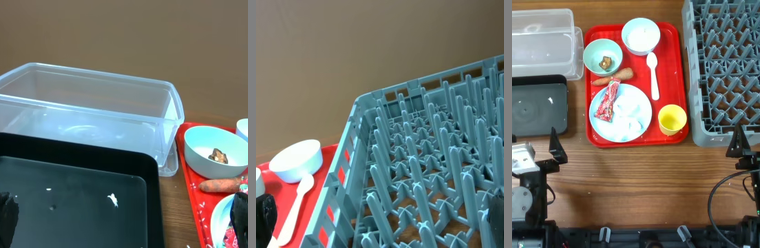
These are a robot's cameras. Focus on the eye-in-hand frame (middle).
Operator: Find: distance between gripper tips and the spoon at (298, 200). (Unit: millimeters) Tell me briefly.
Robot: Close to 371mm.
